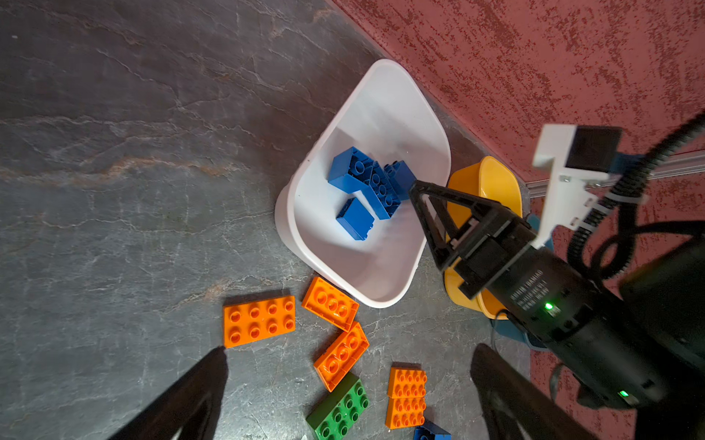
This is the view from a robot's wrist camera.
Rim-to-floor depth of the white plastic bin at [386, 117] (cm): 6.3
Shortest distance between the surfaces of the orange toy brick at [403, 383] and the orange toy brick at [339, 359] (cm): 6.3
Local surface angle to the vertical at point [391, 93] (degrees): 8
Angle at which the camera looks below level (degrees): 52
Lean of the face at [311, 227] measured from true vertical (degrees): 89
